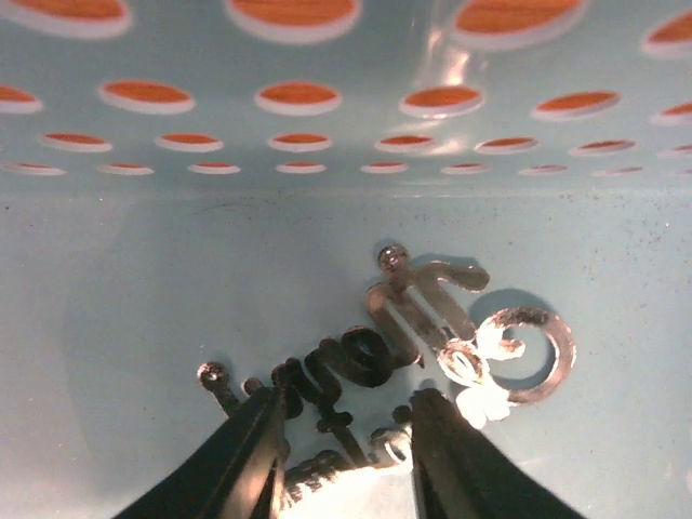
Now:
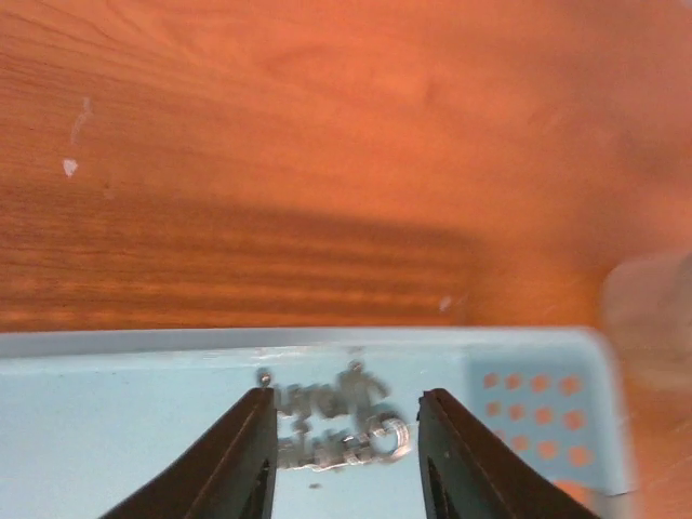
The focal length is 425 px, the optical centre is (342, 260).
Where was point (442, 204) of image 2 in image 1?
out of view
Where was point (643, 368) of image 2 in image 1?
out of view
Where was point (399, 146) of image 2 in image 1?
out of view
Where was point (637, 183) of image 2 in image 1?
out of view
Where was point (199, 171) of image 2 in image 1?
out of view
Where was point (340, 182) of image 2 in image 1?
out of view
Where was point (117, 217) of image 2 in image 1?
out of view
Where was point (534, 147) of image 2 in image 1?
out of view
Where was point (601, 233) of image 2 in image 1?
out of view
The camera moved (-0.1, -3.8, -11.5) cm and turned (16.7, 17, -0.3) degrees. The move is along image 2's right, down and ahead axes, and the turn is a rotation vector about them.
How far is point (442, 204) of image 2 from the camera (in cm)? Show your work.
In image 1: out of view, so can't triangulate
Estimated depth: about 26.7 cm
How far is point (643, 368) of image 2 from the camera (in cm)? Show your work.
In image 1: out of view, so can't triangulate
Estimated depth: about 28.7 cm
